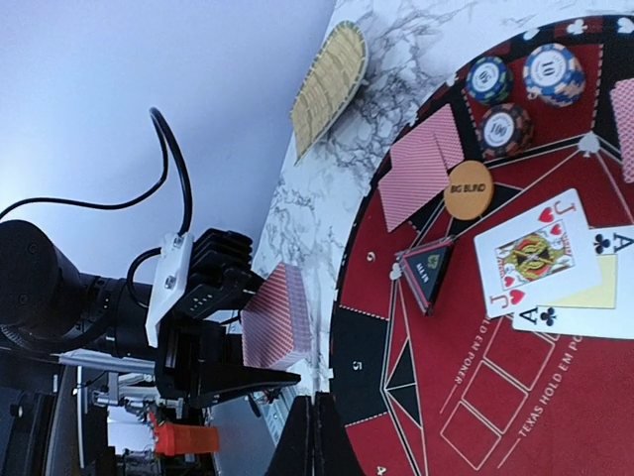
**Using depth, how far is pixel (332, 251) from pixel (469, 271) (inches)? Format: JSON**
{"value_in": 8.4}

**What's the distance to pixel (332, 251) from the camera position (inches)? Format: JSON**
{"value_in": 17.0}

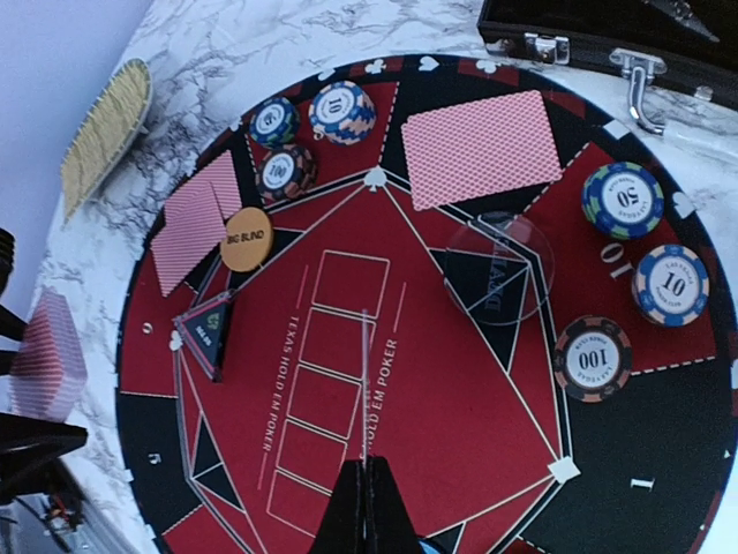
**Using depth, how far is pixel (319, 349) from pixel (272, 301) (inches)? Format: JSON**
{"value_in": 1.9}

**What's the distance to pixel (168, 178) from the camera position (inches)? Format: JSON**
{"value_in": 13.9}

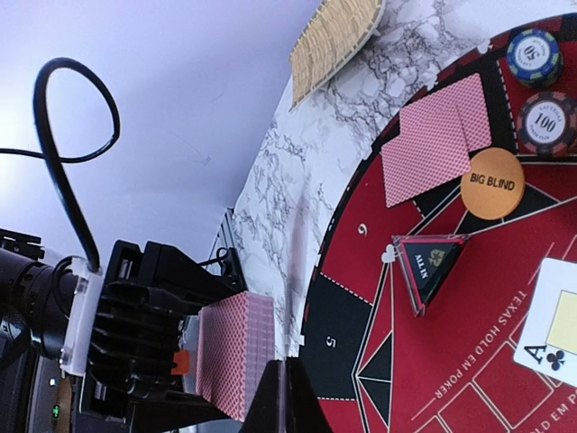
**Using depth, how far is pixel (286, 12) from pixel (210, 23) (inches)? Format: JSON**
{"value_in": 5.4}

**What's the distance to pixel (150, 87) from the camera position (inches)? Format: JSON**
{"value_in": 19.7}

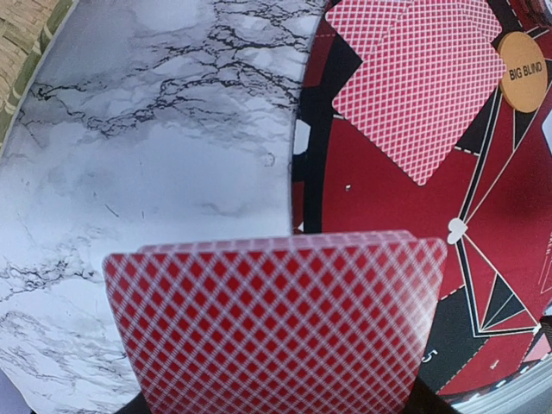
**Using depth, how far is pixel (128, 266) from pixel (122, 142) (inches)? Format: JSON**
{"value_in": 3.8}

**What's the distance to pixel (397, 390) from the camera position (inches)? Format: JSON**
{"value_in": 2.2}

